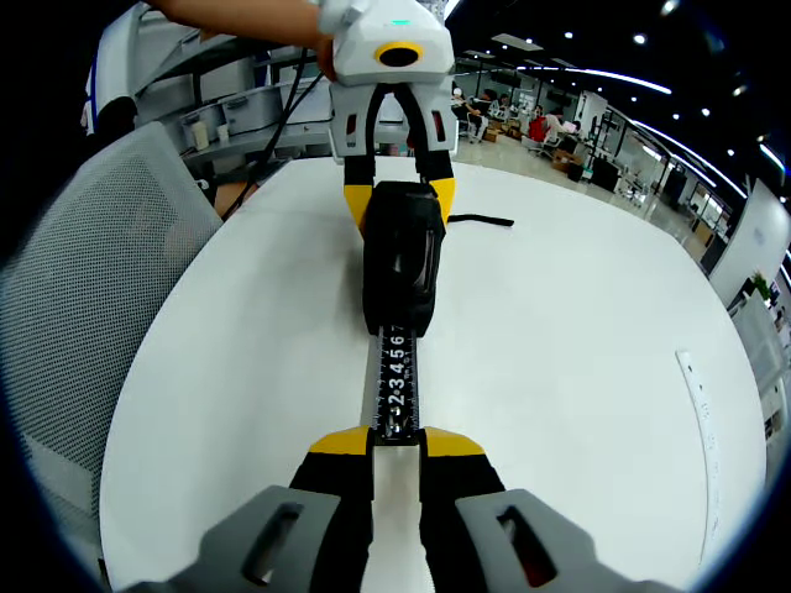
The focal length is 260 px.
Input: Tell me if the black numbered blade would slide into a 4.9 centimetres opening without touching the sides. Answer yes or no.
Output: yes
